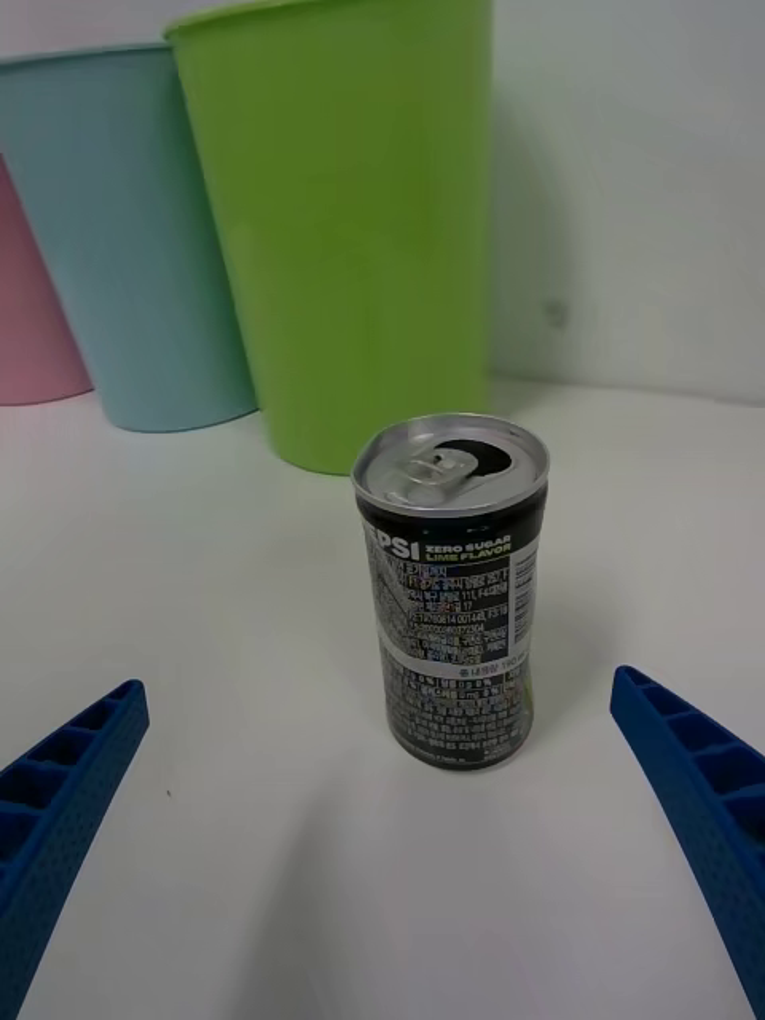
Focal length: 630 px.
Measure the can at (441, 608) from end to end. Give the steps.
Actual size ≈ 11.1 cm
Edges: (431, 764), (454, 414)
Size in pixels = sqrt((454 - 431)^2 + (764 - 414)^2) = 351 px
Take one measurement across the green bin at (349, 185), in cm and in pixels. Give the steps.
Actual size ≈ 13.8 cm
Edges: (220, 236), (486, 236)
Size in pixels = 486 - 220 = 266 px
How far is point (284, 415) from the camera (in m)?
0.36
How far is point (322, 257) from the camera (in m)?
0.30
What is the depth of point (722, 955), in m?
0.15
